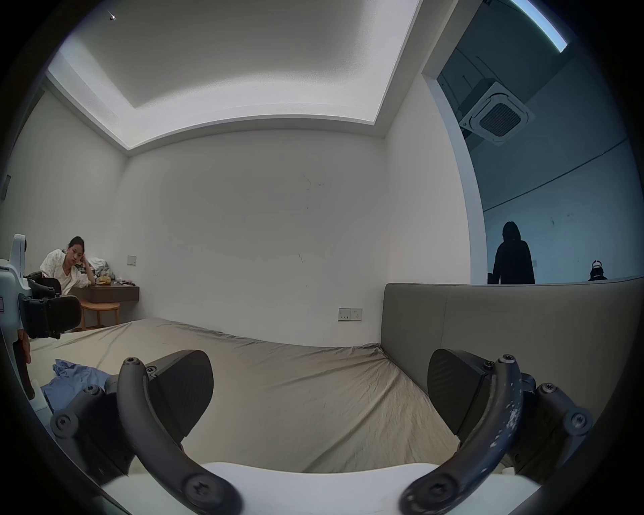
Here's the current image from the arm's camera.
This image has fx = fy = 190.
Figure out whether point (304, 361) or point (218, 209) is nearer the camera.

point (304, 361)

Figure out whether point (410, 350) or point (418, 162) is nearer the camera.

point (410, 350)

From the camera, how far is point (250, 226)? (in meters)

1.40 m

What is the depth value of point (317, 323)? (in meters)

1.35 m

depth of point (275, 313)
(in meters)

1.34 m

